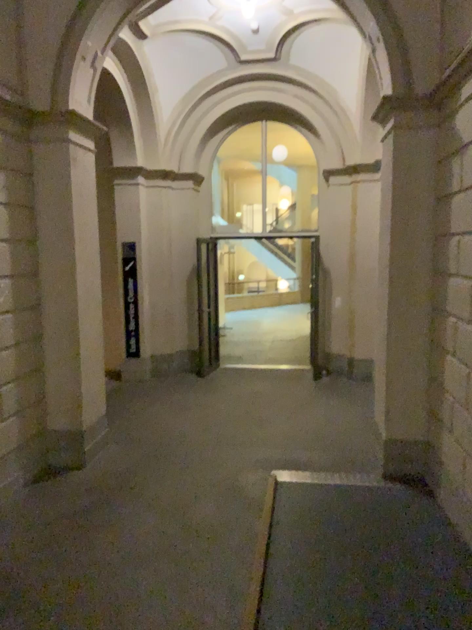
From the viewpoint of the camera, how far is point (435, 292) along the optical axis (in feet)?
13.5

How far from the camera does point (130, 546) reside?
3.48 metres

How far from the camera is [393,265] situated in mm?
4312

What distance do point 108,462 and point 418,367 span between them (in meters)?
2.85

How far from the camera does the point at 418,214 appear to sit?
4.16 meters

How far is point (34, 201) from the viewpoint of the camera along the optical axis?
4.39 m

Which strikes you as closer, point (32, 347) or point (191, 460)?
point (32, 347)

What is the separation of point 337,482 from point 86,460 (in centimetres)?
225

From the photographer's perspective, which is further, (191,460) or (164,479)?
(191,460)

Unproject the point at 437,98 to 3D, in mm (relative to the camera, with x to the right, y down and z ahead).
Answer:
(1456, -1557, 3840)

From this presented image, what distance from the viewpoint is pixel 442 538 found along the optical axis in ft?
10.9

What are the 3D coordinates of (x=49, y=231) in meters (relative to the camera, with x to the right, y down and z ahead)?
(-1.60, -0.70, 4.51)

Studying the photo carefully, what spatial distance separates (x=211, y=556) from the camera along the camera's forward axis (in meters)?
3.36

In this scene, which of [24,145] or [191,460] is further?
[191,460]

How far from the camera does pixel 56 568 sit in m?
3.25

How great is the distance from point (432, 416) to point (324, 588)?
187cm

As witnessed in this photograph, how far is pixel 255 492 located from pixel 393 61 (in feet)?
11.9

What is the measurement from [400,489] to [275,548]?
1.49m

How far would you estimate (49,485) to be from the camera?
172 inches

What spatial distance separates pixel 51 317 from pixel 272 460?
7.77 feet

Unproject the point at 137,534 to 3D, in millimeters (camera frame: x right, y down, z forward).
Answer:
(-680, 1511, 3623)
